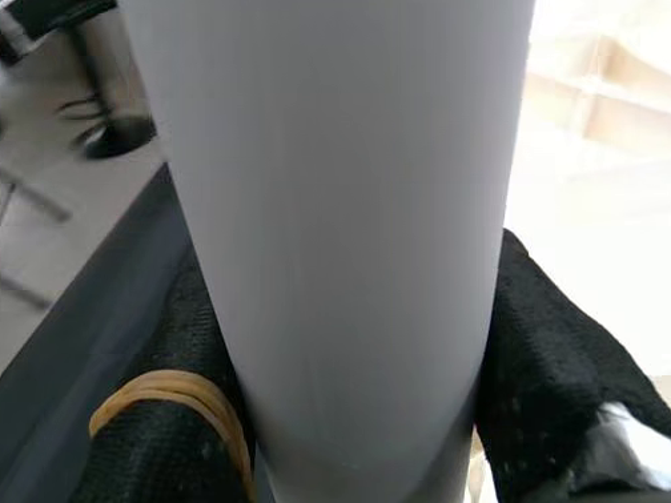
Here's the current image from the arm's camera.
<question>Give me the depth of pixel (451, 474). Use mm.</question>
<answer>Estimated at 77 mm.</answer>
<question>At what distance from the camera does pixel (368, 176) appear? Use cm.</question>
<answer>I'd estimate 5.7 cm.</answer>
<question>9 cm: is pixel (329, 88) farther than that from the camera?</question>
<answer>no</answer>
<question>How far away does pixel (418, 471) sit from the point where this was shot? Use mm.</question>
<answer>Depth: 71 mm.</answer>
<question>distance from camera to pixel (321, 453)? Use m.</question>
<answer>Approximately 0.066 m.</answer>
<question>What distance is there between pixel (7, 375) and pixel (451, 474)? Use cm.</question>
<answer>Around 25.9 cm, point to point.</answer>
